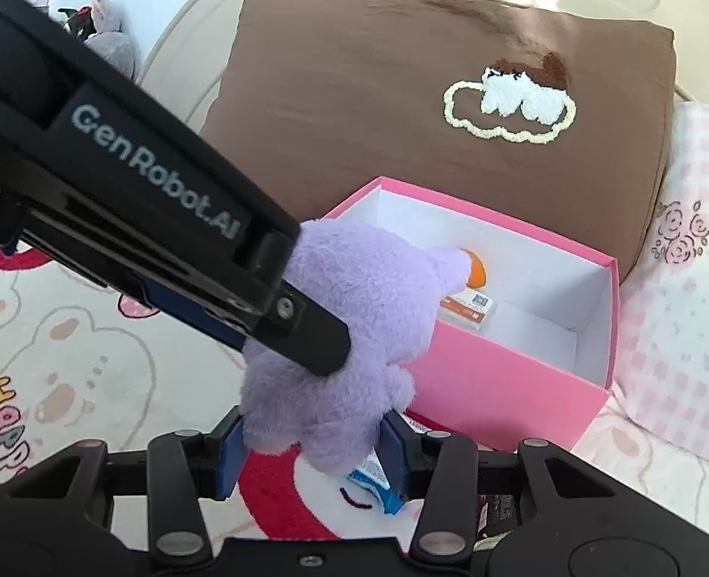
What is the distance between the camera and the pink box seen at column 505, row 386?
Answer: Approximately 30 centimetres
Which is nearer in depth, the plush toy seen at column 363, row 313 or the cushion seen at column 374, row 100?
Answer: The plush toy
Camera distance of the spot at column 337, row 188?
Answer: Approximately 51 centimetres
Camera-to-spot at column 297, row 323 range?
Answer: Approximately 10 centimetres
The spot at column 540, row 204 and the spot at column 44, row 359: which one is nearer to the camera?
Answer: The spot at column 44, row 359
